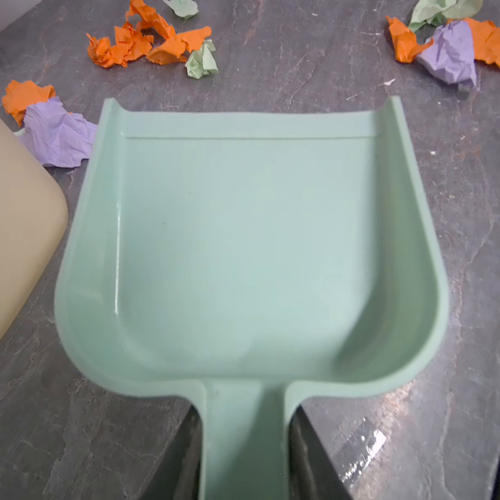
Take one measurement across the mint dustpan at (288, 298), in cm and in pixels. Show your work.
True size: about 13.4 cm
Edges: (55, 300), (447, 298)
Size in the image = sqrt((447 - 55)^2 + (300 - 298)^2) = 392 px
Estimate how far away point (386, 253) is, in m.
0.12
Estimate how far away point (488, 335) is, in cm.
22.3
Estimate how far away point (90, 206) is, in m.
0.12
